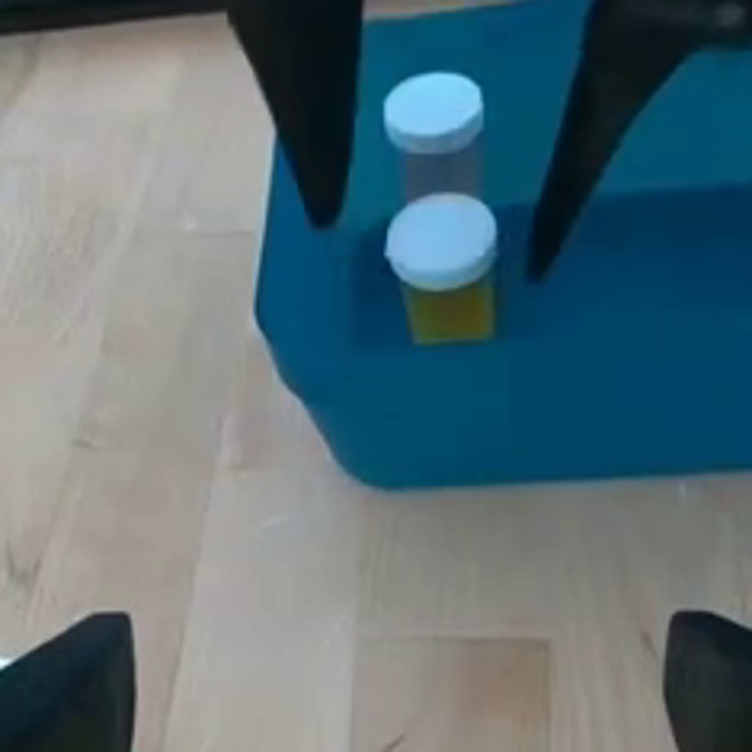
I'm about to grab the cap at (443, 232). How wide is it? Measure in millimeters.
About 25 millimeters
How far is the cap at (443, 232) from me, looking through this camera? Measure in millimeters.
About 251 millimeters
